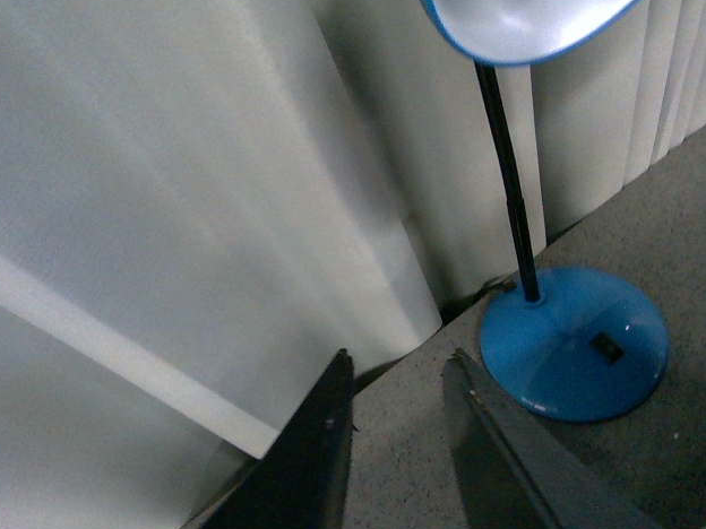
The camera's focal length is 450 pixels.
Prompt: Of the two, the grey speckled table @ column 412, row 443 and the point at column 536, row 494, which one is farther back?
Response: grey speckled table @ column 412, row 443

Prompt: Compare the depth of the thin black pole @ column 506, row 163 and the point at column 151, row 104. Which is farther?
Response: thin black pole @ column 506, row 163

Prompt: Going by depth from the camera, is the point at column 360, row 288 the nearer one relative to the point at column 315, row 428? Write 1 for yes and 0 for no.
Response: 0

